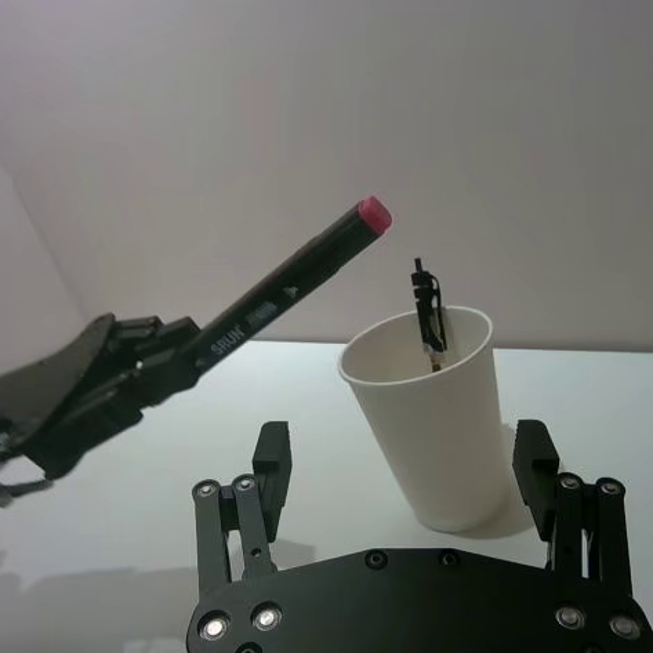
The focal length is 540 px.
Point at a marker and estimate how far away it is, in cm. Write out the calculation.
Location: (315, 262)
Endpoints: (273, 270), (297, 300)
Apparent span = sqrt((297 - 273)^2 + (300 - 270)^2) = 38 px
True span ≈ 1.5 cm
Distance from the camera = focal length * true span / apparent span = 540 * 1.5 / 38 = 21.3 cm
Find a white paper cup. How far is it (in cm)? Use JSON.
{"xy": [435, 421], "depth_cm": 27.6}
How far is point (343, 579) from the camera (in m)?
0.12
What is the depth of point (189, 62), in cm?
54.7
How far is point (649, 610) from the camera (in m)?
0.24
